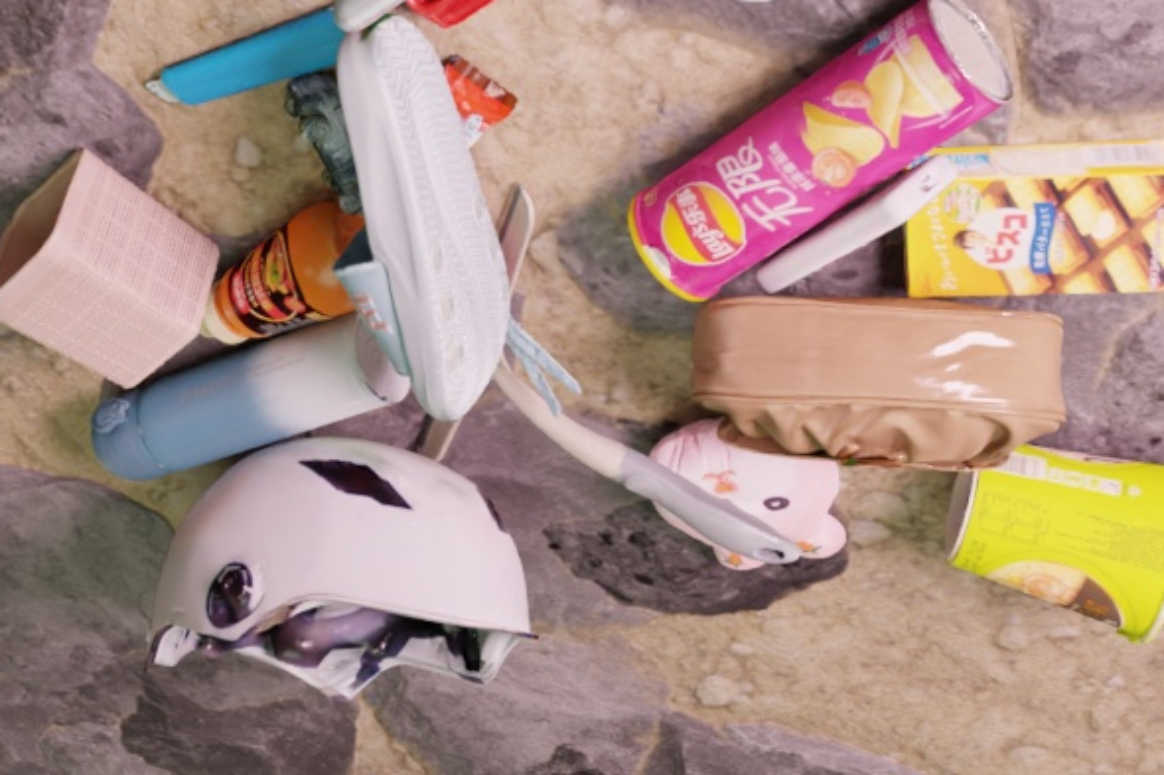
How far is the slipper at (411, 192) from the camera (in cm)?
98.9
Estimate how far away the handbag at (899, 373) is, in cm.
103.1
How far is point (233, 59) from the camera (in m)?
1.00
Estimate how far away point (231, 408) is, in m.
1.13
